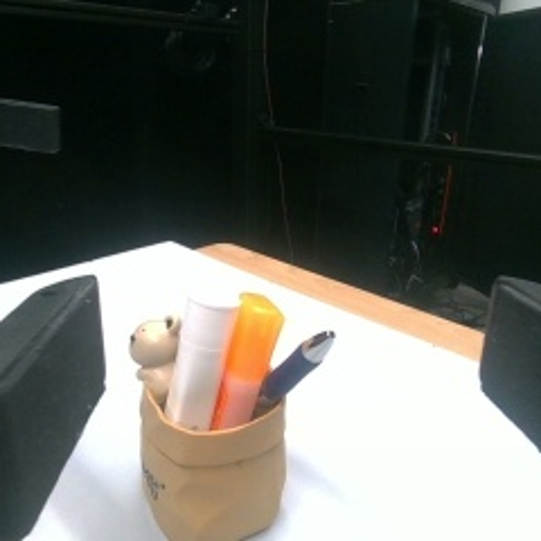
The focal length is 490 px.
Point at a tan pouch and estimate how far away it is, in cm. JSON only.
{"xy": [213, 472], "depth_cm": 21.6}
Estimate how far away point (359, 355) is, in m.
0.42
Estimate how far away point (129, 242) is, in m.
1.36
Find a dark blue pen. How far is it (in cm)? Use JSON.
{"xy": [282, 377], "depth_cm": 21.5}
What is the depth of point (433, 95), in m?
2.06
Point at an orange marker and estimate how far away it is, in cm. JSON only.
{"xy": [260, 321], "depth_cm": 21.9}
